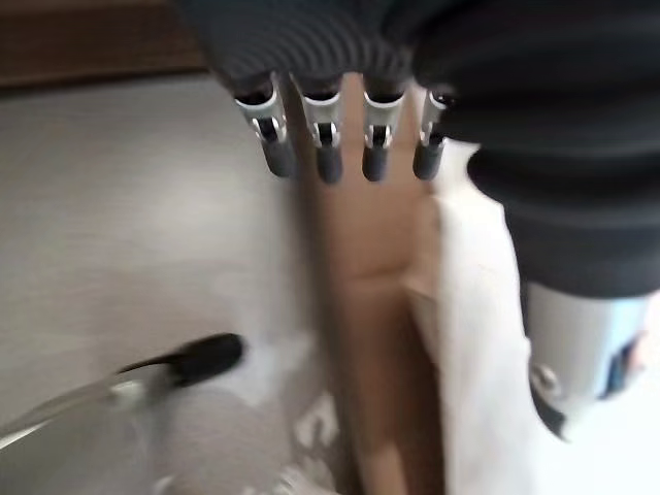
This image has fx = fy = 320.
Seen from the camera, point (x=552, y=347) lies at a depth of thirteen centimetres.
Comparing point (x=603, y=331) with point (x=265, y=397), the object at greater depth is point (x=265, y=397).
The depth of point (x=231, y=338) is fifty-nine centimetres.
